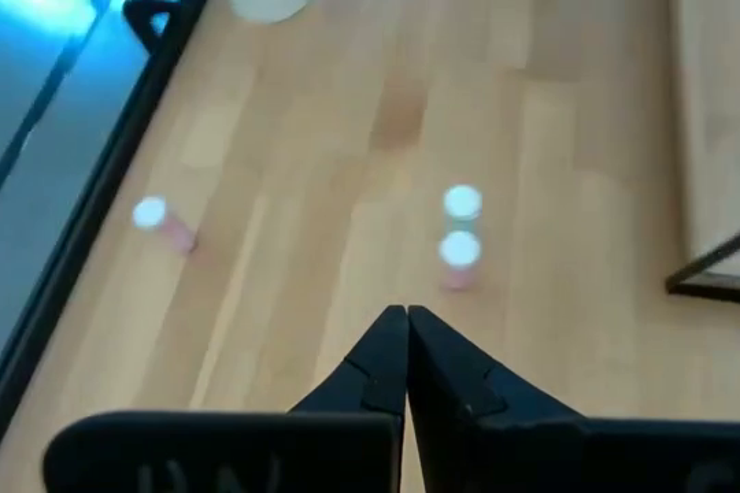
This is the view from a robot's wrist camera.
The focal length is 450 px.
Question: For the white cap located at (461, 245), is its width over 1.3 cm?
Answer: Yes

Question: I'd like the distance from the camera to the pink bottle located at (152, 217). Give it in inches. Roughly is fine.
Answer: 14 in or so.

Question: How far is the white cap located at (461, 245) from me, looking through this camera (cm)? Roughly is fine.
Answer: It's roughly 31 cm from the lens.

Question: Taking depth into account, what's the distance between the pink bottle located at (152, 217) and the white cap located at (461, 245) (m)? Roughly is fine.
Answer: I'd say 0.24 m.

